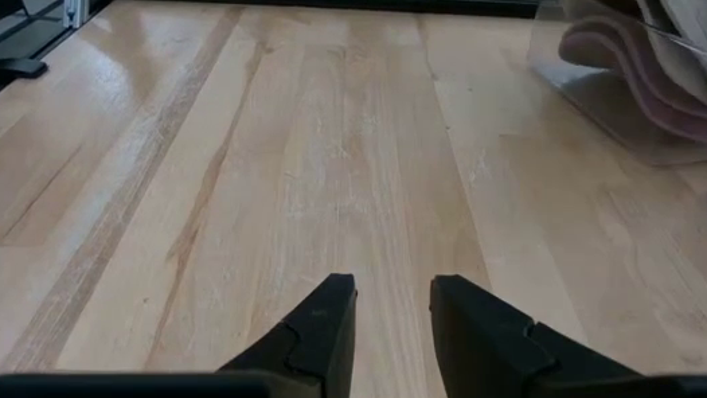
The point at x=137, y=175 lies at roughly 12.5 in from the camera.
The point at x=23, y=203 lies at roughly 11.4 in from the camera.
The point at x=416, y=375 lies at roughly 8.4 in from the camera.
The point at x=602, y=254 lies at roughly 11.1 in from the camera.
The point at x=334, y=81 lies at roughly 17.6 in from the camera.
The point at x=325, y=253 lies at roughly 10.7 in from the camera.
